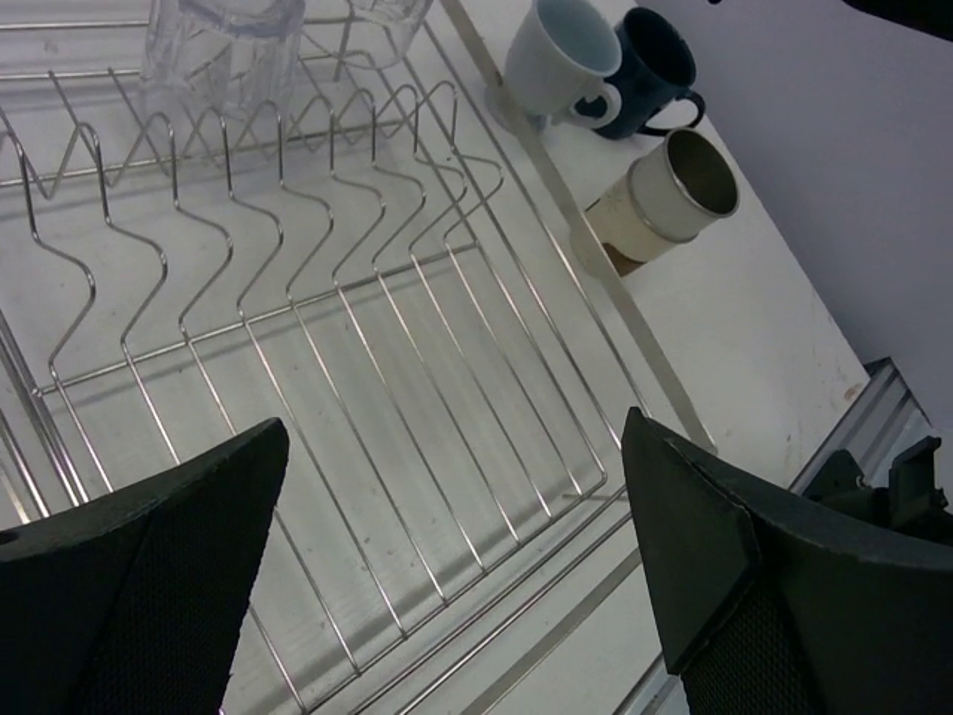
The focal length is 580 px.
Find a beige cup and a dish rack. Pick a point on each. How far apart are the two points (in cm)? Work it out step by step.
Beige cup: pixel (676, 189), depth ≈ 41.7 cm
Dish rack: pixel (343, 267), depth ≈ 39.1 cm
Offset across the image ≈ 24.1 cm
Depth offset = 41.7 - 39.1 = 2.6 cm
Total distance = √(offset across the image² + depth offset²) = √(24.1² + 2.6²) = 24.2 cm
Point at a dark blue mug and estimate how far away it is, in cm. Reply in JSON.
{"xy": [652, 78], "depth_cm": 51.4}
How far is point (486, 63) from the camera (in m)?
0.37
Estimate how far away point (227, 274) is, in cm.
35.0
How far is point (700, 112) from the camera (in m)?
0.56
